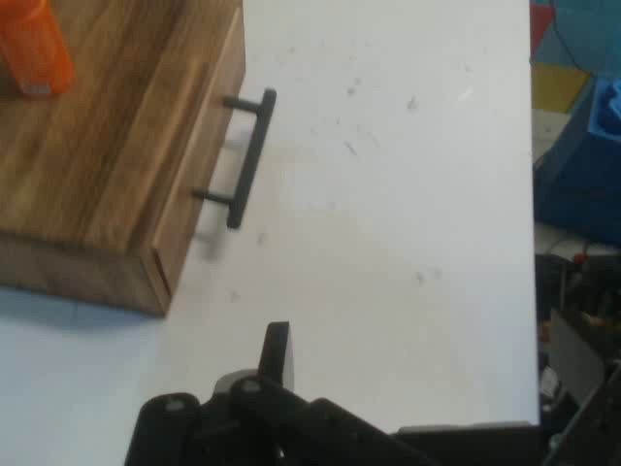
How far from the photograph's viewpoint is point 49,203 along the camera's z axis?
0.492m

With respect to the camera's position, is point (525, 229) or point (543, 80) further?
point (543, 80)

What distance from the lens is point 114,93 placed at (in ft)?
1.813

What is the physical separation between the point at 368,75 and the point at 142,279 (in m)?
0.428

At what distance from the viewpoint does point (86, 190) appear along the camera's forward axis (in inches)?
19.72

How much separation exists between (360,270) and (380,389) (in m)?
0.130

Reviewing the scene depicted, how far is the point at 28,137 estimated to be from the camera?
520 millimetres

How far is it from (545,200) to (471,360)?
2.856ft

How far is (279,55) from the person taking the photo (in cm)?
78.7

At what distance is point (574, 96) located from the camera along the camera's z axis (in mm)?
1603

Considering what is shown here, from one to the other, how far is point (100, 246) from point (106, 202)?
4.0 centimetres

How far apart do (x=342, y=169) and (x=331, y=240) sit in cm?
9.9

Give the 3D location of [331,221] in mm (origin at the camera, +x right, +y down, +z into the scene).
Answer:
(23, -12, 669)

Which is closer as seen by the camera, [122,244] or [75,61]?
[122,244]

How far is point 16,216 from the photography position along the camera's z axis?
0.484 m

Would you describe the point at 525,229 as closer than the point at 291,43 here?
Yes

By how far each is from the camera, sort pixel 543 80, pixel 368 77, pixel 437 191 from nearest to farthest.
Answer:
pixel 437 191 < pixel 368 77 < pixel 543 80

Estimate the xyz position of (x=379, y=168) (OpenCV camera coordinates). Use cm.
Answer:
(8.4, -7.8, 71.2)

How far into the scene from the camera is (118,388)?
0.559 m

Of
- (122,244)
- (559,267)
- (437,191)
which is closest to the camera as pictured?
(122,244)

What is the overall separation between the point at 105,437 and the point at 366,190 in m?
0.379

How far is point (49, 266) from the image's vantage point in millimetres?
524

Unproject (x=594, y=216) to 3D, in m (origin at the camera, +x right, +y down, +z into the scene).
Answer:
(0.645, -0.035, 1.350)
